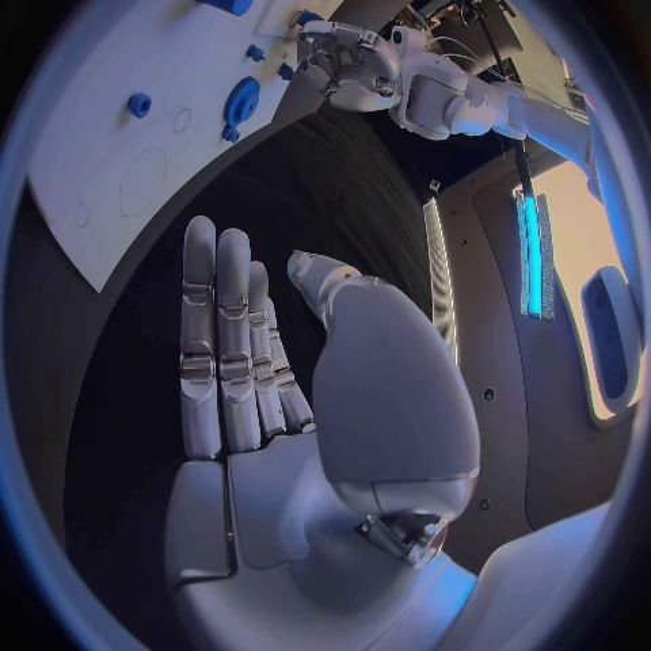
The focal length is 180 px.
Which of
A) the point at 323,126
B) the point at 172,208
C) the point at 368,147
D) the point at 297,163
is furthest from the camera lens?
the point at 368,147

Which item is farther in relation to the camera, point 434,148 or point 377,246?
point 434,148

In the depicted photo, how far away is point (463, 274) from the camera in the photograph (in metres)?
1.525

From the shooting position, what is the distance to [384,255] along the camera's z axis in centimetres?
133.2

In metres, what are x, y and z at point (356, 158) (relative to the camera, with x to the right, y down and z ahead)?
(0.327, -1.226, 1.395)

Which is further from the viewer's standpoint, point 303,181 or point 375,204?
point 375,204

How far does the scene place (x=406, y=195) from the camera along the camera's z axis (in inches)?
80.96

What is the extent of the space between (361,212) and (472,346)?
1.257 metres

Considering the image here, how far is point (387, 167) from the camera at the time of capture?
6.129 ft

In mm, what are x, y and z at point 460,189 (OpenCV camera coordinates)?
(2008, -1560, 1886)

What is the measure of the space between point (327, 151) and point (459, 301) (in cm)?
158.7

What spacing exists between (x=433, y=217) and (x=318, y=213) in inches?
90.60

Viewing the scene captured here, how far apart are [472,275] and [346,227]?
1.374m

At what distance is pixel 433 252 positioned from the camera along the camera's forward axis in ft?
6.514

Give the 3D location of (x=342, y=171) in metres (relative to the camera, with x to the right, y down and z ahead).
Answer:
(0.167, -0.925, 1.189)

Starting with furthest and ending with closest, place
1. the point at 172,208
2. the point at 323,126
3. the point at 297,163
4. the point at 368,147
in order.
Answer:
the point at 368,147 > the point at 323,126 > the point at 297,163 > the point at 172,208

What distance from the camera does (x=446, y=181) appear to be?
211.9cm

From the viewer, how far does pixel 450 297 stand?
1577mm

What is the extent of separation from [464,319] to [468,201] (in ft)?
4.664

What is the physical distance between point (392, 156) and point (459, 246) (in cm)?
148.6

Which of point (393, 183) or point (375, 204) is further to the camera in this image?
point (393, 183)

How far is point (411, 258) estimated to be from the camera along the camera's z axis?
1677 millimetres

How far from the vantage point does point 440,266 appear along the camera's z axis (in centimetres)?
182.8
